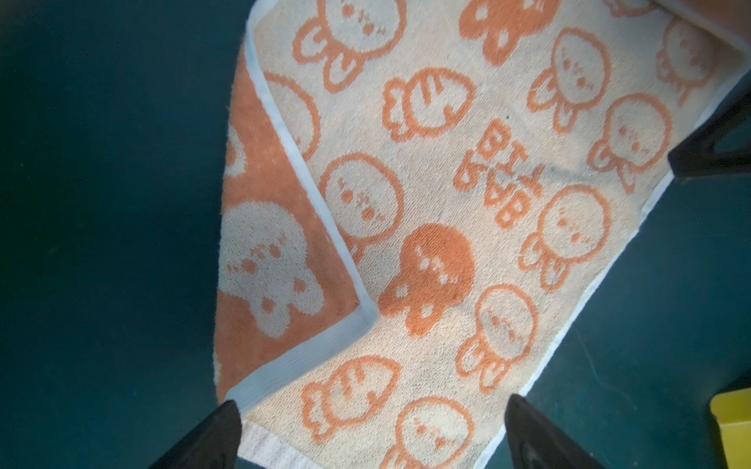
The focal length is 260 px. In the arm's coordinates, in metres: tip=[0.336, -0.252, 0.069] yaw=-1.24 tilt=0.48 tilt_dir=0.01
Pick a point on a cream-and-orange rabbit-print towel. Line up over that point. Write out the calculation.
Cream-and-orange rabbit-print towel: pixel (452, 140)
Where the gripper would land: (353, 338)
Gap right in the image ≈ 0.059 m
Gap up in the image ≈ 0.107 m
Image right, in the arm's axes = (cos(yaw), sin(yaw)) = (cos(-1.24), sin(-1.24)) = (0.325, -0.946)
Image up, in the arm's axes = (-sin(yaw), cos(yaw)) = (0.946, 0.325)
Move = gap right * image right + gap up * image up = 0.059 * (0.325, -0.946) + 0.107 * (0.946, 0.325) = (0.120, -0.021) m
Goal = tip + move = (0.336, -0.252) + (0.120, -0.021) = (0.456, -0.273) m
Distance to move = sqrt(0.120^2 + (-0.021)^2) = 0.122 m
Lined up already (within 0.02 m)? 0.122 >= 0.02, so no
